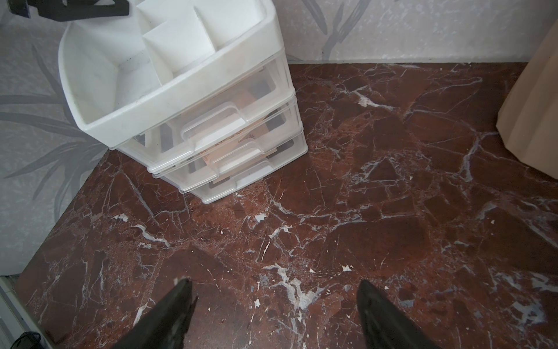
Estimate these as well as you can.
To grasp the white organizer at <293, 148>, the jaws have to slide right.
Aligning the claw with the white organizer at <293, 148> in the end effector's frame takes 1.4 in right and 1.2 in down.
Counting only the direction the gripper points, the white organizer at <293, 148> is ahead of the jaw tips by 11.1 in.
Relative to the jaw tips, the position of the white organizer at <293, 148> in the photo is higher.
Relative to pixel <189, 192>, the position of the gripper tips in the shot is lower.
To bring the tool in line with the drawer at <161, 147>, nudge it left.
